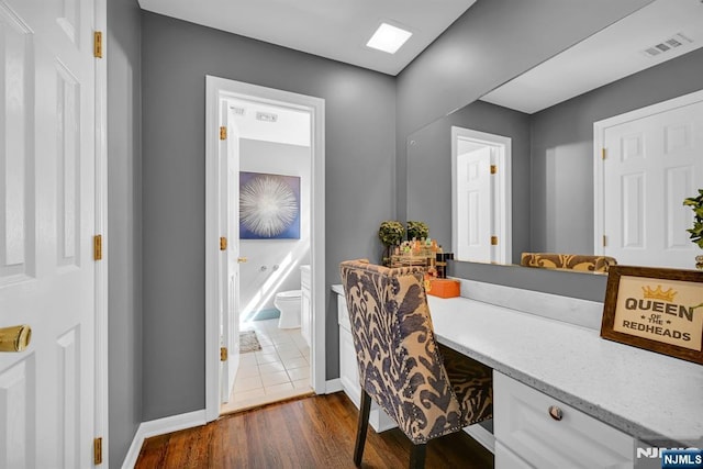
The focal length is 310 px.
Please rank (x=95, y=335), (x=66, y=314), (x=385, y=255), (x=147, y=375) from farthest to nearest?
(x=385, y=255), (x=147, y=375), (x=95, y=335), (x=66, y=314)

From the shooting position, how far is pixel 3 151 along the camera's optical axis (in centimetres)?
71

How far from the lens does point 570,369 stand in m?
0.85

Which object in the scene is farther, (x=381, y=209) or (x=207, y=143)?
(x=381, y=209)

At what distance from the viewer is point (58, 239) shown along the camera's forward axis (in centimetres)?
95

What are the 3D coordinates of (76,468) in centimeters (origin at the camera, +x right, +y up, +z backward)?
(-92, -79, -103)

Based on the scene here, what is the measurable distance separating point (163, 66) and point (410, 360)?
214 centimetres

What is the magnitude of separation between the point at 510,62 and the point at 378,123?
1104mm

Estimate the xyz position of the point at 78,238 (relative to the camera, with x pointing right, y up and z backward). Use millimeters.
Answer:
(-952, -15, -1072)

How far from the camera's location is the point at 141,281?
178 cm

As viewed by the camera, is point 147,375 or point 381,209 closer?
point 147,375

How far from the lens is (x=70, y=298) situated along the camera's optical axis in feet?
3.31

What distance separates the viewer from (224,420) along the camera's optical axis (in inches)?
77.1

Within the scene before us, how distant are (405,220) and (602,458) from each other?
189 cm

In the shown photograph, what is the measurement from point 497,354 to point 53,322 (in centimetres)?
134

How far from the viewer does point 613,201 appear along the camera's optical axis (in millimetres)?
1188

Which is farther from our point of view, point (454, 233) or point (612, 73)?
point (454, 233)

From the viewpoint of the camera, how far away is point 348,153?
2393mm

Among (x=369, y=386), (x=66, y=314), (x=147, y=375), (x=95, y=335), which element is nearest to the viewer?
(x=66, y=314)

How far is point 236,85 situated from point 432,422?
2.18m

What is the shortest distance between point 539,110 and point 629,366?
3.73 feet

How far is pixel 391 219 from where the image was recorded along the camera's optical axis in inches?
101

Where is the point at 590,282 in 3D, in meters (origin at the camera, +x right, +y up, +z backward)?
(0.99, -0.20, -1.27)
